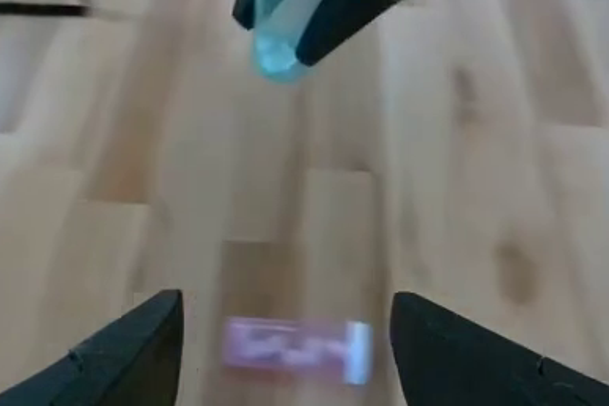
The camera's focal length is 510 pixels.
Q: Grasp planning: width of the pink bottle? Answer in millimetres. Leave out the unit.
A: 26
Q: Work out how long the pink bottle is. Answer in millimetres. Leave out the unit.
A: 70
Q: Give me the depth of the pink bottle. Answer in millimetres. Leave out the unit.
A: 242
